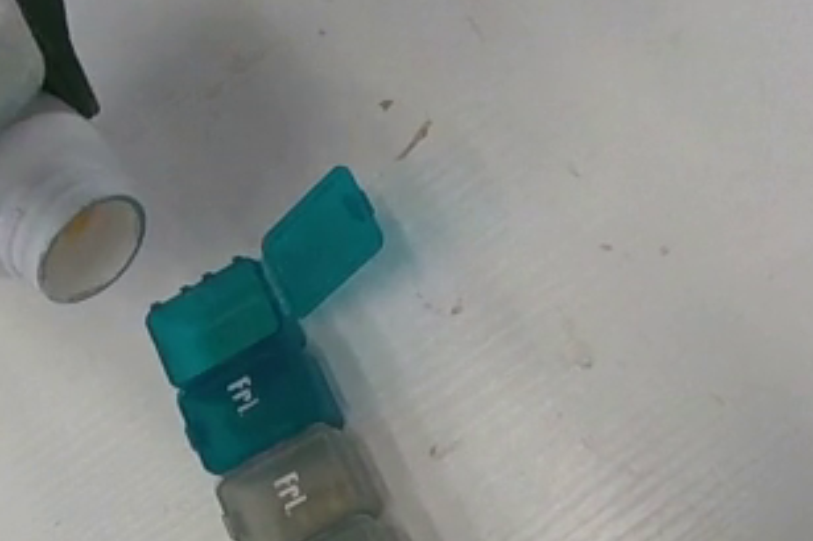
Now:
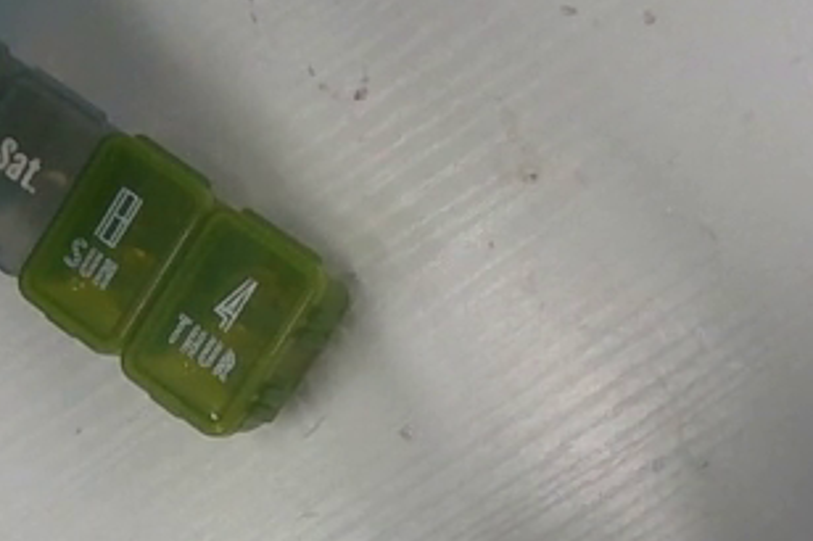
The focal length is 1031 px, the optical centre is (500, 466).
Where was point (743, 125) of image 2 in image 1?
[737, 323]
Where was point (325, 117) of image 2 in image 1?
[431, 327]
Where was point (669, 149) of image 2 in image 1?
[685, 342]
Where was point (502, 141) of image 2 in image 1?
[564, 340]
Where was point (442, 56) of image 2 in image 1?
[516, 282]
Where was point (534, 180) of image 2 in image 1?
[589, 367]
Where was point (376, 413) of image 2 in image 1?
out of view
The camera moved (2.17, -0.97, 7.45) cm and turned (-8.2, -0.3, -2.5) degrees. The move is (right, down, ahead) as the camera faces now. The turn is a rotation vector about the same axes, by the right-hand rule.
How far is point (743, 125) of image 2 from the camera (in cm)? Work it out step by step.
Same point in image 1: (737, 323)
Lens distortion: small
Without the rotation = (737, 323) rotated by (8.2, 0.3, 2.5) degrees = (759, 179)
Shift in y = 179 - 125 = 54 px
Pixels from centre = 179 - 466 = -287 px
Depth = (focal length * move down - pixels from centre * move ahead) / shift = (1031 * (-0.97) - (-287) * 7.45) / 54 = (-1000.07 - (-2138.15)) / 54 = 1138.08 / 54 = 21.1 cm
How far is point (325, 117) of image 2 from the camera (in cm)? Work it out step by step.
Same point in image 1: (431, 327)
Lens distortion: small
Without the rotation = (431, 327) rotated by (8.2, 0.3, 2.5) degrees = (444, 170)
Shift in x = 444 - 325 = 119 px
Pixels from centre = 444 - 500 = -56 px
Depth = (focal length * move right - pixels from centre * move ahead) / shift = (1031 * 2.17 - (-56) * 7.45) / 119 = (2237.27 - (-417.2)) / 119 = 2654.47 / 119 = 22.3 cm
